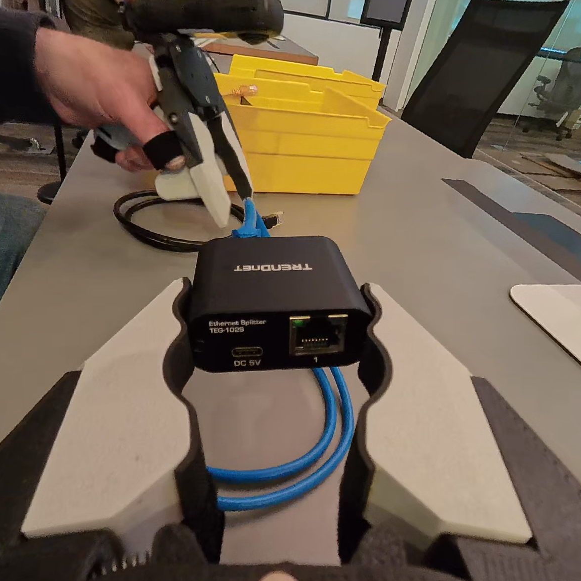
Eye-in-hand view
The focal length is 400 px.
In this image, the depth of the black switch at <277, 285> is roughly 118 millimetres.
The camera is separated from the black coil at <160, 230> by 413 millimetres.
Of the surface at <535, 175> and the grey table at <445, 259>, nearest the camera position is the grey table at <445, 259>.
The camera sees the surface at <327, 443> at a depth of 223 millimetres.
